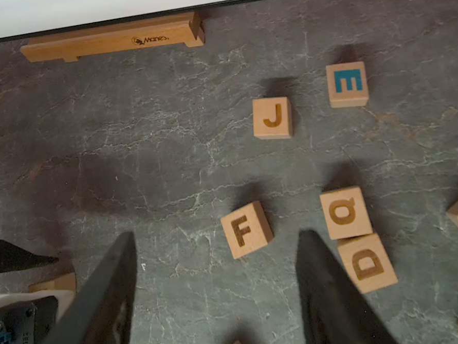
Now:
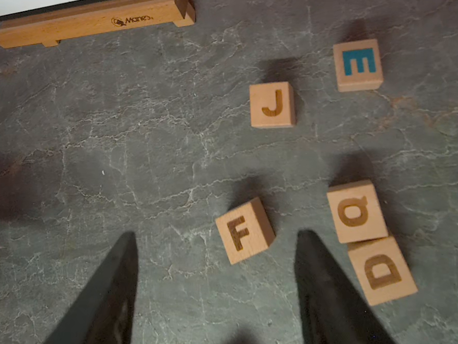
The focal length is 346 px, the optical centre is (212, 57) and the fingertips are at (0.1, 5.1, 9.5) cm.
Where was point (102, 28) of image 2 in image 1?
[121, 46]
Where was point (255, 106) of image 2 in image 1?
[258, 118]
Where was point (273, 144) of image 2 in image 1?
[272, 154]
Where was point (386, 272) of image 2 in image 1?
[371, 265]
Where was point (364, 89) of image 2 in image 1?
[353, 105]
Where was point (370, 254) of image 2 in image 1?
[357, 249]
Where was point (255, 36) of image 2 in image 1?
[258, 57]
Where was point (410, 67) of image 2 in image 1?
[393, 87]
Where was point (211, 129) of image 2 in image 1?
[216, 139]
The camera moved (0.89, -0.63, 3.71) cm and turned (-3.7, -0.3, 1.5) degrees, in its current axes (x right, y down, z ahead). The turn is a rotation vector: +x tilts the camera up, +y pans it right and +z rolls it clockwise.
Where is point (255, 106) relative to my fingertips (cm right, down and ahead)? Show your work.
Same point in image 1: (258, 118)
Lens distortion: small, but non-square pixels can throw off triangulation
Depth by eye ≈ 25.6 cm
Right of the camera ≈ 3.2 cm
Down from the camera ≈ 3.3 cm
From the fingertips = (right, down, depth) − fingertips = (3.2, 3.3, 25.6) − (0.1, 5.1, 9.5) = (3.1, -1.8, 16.1) cm
If I closed now, would that point be between the fingertips? no
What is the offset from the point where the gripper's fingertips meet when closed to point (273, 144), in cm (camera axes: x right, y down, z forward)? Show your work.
Same point in image 1: (272, 154)
Lens distortion: small, but non-square pixels can throw off triangulation
Depth by eye ≈ 27.4 cm
Right of the camera ≈ 4.8 cm
Down from the camera ≈ 6.4 cm
From the fingertips = (right, down, depth) − fingertips = (4.8, 6.4, 27.4) − (0.1, 5.1, 9.5) = (4.7, 1.3, 17.9) cm
If I closed now, would that point be between the fingertips? no
